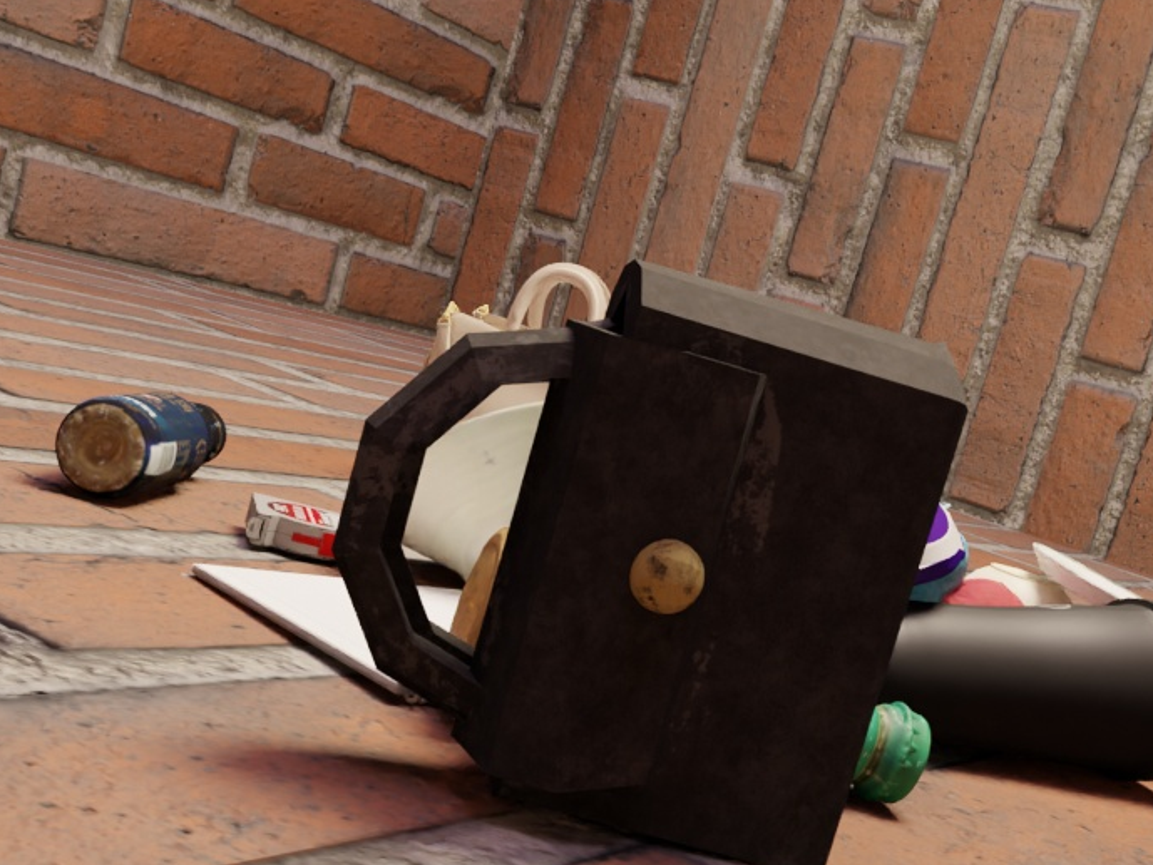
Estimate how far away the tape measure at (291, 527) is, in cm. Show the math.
Endpoints: (245, 517), (334, 539)
True span ≈ 5.1 cm
Span in the image = sqrt((334 - 245)^2 + (539 - 517)^2) = 92 px
Focal length ≈ 1540 px
Depth = focal length * true span / span in the image = 1540 * 5.1 / 92 = 85.4 cm
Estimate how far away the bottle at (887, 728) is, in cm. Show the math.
Endpoints: (466, 581), (922, 774)
True span ≈ 21.1 cm
Span in the image = sqrt((922 - 466)^2 + (774 - 581)^2) = 495 px
Depth = focal length * true span / span in the image = 1540 * 21.1 / 495 = 65.6 cm
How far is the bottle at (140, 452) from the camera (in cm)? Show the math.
Endpoints: (54, 447), (226, 437)
True span ≈ 10.0 cm
Span in the image = sqrt((226 - 54)^2 + (447 - 437)^2) = 172 px
Depth = focal length * true span / span in the image = 1540 * 10.0 / 172 = 89.5 cm
